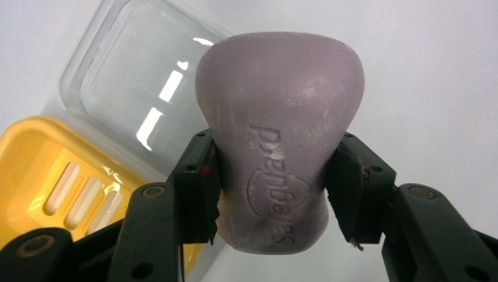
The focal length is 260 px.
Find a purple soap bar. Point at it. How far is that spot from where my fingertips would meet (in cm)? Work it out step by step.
Where the fingertips would meet: pixel (270, 158), depth ≈ 11.4 cm
Purple soap bar: pixel (278, 79), depth ≈ 6.4 cm
Forward = object depth − fingertip depth = 6.4 − 11.4 = -5.0 cm
Right of the fingertips ≈ -0.2 cm
Down from the fingertips ≈ -2.3 cm
Total distance = √(forward² + right² + down²) = √((-5.0)² + (-0.2)² + (-2.3)²) = 5.5 cm
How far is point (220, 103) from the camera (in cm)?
6.8
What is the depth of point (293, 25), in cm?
16.3
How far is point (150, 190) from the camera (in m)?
0.070
